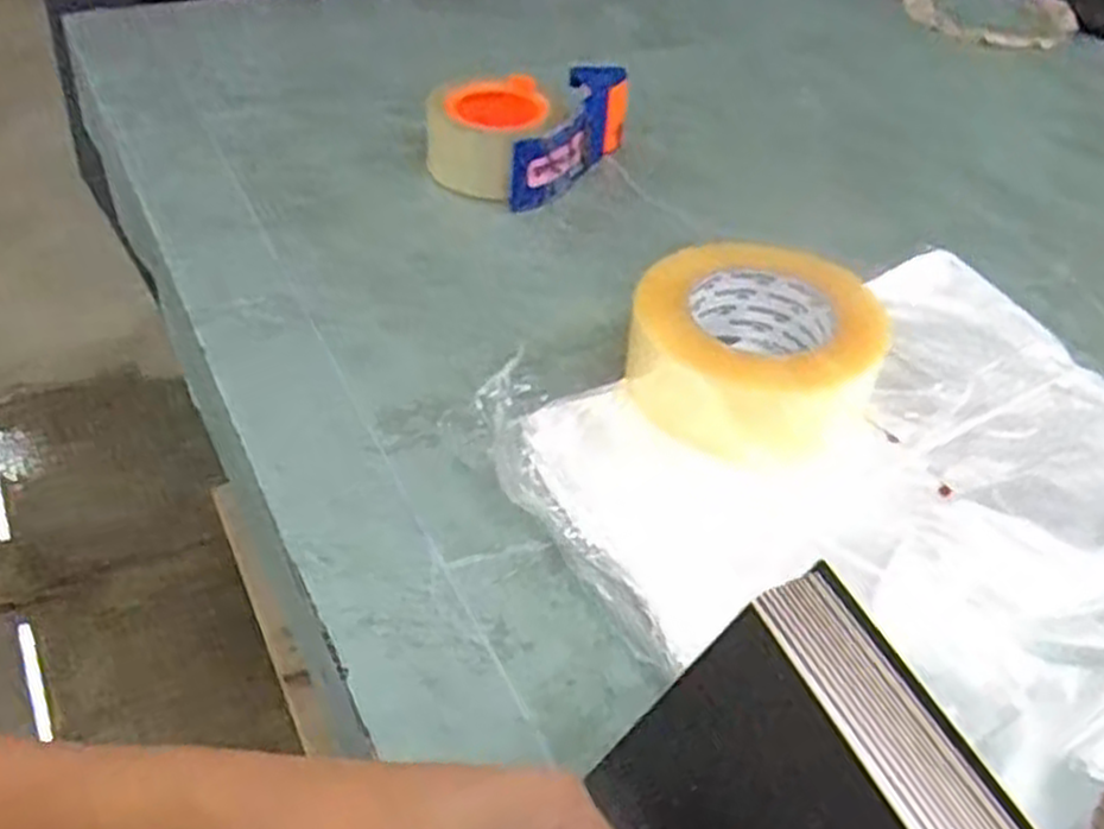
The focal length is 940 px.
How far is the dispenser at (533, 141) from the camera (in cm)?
72.0
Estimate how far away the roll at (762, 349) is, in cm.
50.9
